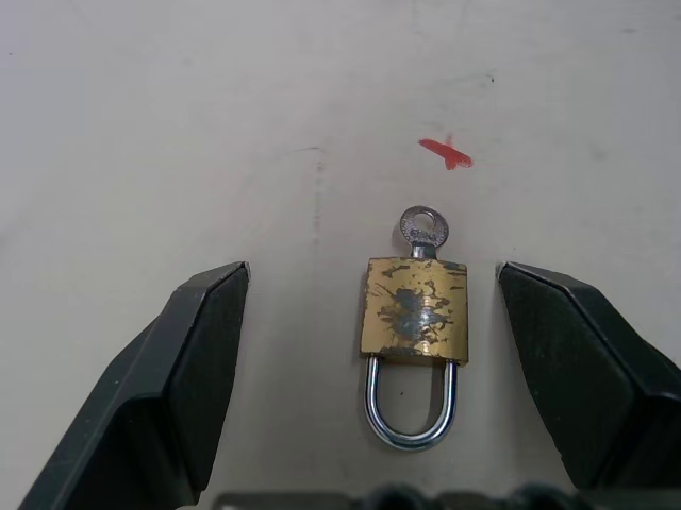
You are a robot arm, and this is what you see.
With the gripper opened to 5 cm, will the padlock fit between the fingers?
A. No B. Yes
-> B
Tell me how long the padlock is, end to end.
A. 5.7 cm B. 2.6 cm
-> A
